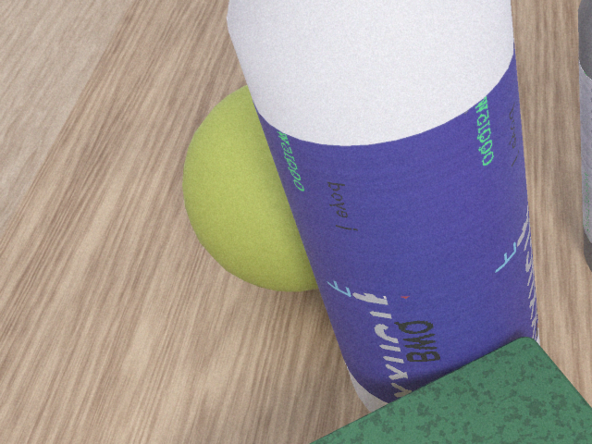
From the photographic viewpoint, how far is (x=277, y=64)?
0.584ft

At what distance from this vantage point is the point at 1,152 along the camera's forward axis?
77.21 inches

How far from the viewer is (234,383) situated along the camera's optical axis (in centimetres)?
30.1

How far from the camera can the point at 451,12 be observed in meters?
0.170

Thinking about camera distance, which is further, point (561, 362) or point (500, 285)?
point (561, 362)

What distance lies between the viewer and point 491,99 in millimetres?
189

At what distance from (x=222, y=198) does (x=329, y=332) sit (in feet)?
0.213

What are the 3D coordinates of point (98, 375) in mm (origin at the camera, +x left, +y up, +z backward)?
(74, -57, -320)

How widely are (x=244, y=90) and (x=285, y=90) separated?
4.74 inches

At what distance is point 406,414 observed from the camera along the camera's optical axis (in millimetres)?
230

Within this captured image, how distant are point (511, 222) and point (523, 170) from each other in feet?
0.044

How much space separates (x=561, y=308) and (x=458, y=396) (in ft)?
0.255

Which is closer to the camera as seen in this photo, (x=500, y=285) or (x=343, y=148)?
(x=343, y=148)

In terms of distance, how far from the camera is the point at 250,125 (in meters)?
0.283

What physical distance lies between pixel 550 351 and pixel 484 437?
7.0 cm

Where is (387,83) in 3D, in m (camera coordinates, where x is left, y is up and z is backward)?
(-0.018, 0.028, -0.174)

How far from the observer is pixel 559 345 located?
280mm

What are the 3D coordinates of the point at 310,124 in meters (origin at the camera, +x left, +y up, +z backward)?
(-0.003, 0.021, -0.186)

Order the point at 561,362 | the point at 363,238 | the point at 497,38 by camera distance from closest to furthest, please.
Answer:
the point at 497,38 < the point at 363,238 < the point at 561,362

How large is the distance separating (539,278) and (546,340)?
0.088 feet

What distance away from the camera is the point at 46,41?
2.289 m

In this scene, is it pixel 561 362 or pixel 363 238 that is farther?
pixel 561 362

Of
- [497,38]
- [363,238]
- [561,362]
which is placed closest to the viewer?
[497,38]
